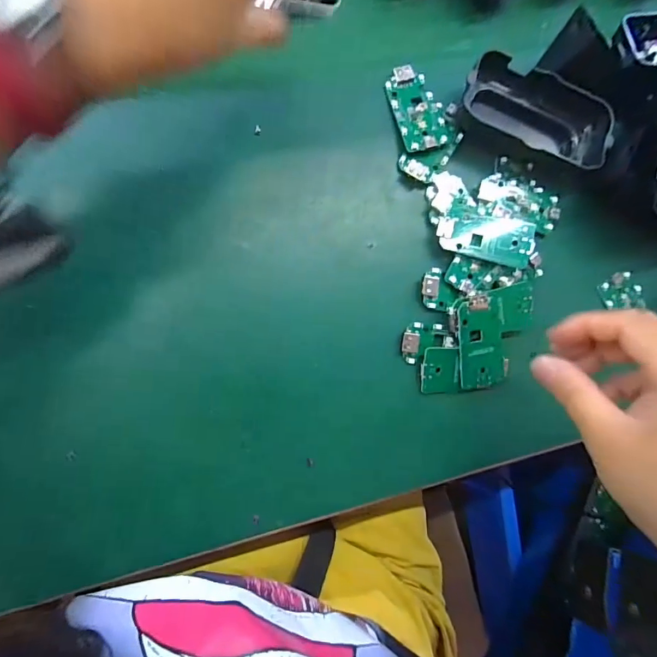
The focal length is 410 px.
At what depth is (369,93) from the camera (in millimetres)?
319

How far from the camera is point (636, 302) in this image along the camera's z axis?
1.113 feet

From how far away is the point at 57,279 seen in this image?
0.253m

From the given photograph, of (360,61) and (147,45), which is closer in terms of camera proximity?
(147,45)

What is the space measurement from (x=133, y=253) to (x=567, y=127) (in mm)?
330

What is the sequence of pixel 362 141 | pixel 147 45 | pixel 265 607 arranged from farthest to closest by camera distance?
pixel 362 141, pixel 265 607, pixel 147 45

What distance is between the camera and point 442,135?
30.6cm

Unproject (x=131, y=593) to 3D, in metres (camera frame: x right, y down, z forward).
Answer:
(-0.103, 0.139, 0.199)

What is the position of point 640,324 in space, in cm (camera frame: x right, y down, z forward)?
(15.2, -0.1, 21.7)

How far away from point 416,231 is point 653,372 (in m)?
0.159

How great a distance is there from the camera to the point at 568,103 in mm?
332

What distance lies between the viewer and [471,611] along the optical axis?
0.645 metres

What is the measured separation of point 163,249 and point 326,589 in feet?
0.929

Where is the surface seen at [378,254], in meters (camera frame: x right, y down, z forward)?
(0.034, -0.051, 0.297)

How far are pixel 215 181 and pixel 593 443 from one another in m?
0.270

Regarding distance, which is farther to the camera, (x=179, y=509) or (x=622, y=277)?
(x=622, y=277)

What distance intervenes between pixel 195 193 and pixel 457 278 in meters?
0.188

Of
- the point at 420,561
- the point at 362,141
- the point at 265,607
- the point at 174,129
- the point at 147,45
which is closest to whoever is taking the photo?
the point at 147,45

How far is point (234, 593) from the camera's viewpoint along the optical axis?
0.658ft

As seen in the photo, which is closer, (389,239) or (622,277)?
(389,239)

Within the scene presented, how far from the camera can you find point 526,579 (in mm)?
543

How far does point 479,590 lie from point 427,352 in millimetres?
575

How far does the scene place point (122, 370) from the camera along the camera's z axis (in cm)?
28.8
